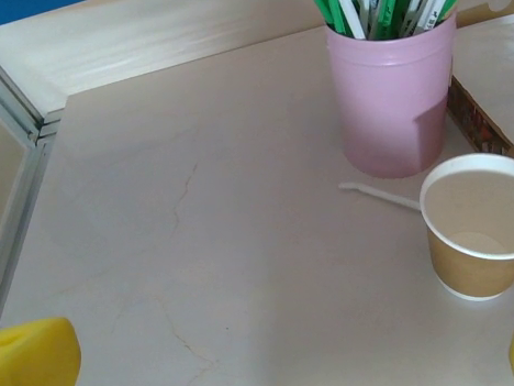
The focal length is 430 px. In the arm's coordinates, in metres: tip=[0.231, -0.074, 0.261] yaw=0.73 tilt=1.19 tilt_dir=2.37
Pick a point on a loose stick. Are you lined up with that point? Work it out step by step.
Loose stick: at (379, 195)
Where the gripper would land, going straight down: below the picture
Gap right in the picture ≈ 0.043 m
Gap up in the picture ≈ 0.233 m
Picture right, in the arm's axes = (cos(yaw), sin(yaw)) = (cos(0.73), sin(0.73)) = (0.745, 0.667)
Picture up, in the arm's axes = (-sin(yaw), cos(yaw)) = (-0.667, 0.745)
Move = gap right × picture right + gap up × picture up = 0.043 × (0.745, 0.667) + 0.233 × (-0.667, 0.745) = (-0.123, 0.202) m
Target = tip + move = (0.231, -0.074) + (-0.123, 0.202) = (0.108, 0.128) m
Distance to move = √((-0.123)² + 0.202²) = 0.237 m
Lined up (within 0.02 m)? 0.237 ≥ 0.02, so no
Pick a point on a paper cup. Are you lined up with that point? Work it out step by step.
Paper cup: at (489, 228)
Where the gripper would land, going straight down: below the picture
Gap right in the picture ≈ 0.128 m
Gap up in the picture ≈ 0.176 m
Picture right, in the arm's axes = (cos(yaw), sin(yaw)) = (cos(0.73), sin(0.73)) = (0.745, 0.667)
Picture up, in the arm's axes = (-sin(yaw), cos(yaw)) = (-0.667, 0.745)
Move = gap right × picture right + gap up × picture up = 0.128 × (0.745, 0.667) + 0.176 × (-0.667, 0.745) = (-0.022, 0.216) m
Target = tip + move = (0.231, -0.074) + (-0.022, 0.216) = (0.209, 0.142) m
Distance to move = √((-0.022)² + 0.216²) = 0.217 m
Lined up (within 0.02 m)? 0.217 ≥ 0.02, so no
